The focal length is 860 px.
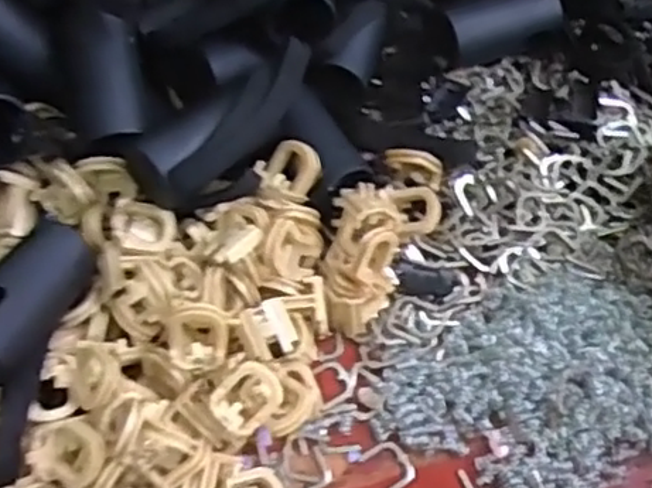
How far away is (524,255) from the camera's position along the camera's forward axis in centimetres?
37.4

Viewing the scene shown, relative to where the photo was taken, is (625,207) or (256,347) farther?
(625,207)

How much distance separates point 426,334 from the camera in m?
0.362

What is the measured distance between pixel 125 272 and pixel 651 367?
8.29 inches

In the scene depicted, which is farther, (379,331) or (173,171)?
(379,331)

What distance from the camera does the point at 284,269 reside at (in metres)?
0.355

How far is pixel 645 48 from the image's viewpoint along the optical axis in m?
0.403

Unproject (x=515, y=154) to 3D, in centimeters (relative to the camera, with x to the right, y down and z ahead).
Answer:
(8.6, -4.0, 38.9)

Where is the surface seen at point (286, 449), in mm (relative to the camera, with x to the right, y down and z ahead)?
(-16, 81, 349)

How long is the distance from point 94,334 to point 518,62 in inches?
9.37

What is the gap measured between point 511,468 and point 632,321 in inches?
3.04

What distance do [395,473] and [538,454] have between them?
5.5 centimetres

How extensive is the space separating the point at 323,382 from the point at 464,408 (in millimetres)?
57

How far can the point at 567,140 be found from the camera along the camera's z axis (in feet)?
1.282

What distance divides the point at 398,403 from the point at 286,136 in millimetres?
121

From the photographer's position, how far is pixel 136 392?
1.092ft

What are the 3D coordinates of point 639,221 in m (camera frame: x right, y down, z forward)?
(0.137, -0.010, 0.376)

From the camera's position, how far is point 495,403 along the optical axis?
34.4 centimetres

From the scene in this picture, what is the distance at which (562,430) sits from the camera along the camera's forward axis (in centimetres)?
33.6

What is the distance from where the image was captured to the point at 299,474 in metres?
0.345

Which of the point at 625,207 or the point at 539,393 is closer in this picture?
the point at 539,393
